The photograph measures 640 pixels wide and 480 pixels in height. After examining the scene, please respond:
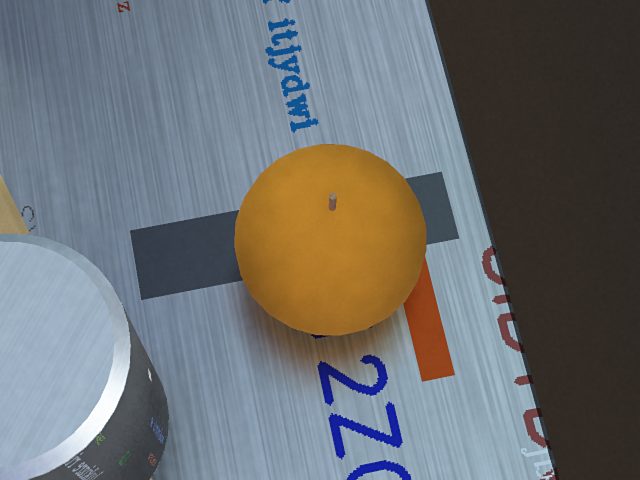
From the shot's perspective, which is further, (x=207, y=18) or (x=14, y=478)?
(x=207, y=18)

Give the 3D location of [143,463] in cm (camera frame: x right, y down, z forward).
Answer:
(-6.0, 7.6, 40.5)

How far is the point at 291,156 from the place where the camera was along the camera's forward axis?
42.1cm

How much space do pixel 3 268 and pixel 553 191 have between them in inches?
23.53

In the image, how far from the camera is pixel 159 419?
409 mm

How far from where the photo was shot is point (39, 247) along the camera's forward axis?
347 millimetres

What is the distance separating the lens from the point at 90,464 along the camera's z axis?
35.0 cm

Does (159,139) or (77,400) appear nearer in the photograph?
(77,400)

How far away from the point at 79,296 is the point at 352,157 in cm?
11.8

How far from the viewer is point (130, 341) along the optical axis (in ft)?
1.125

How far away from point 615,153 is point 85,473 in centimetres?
46.9

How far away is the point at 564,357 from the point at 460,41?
0.318 meters

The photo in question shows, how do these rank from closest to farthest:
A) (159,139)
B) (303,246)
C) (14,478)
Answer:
1. (14,478)
2. (303,246)
3. (159,139)

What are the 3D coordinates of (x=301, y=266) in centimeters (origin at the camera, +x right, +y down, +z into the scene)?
(-0.6, 0.9, 40.1)

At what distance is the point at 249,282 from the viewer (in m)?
0.420

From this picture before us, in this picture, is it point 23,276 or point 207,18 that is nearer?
point 23,276

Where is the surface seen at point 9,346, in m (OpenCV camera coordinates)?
(-0.088, 0.030, 0.337)

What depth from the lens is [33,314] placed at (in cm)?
34.0

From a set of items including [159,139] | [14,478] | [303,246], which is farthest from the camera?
[159,139]

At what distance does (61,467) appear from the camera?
1.091 feet

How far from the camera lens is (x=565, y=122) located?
2.684 ft

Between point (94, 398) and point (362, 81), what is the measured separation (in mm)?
209

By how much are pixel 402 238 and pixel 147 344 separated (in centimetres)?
11.1
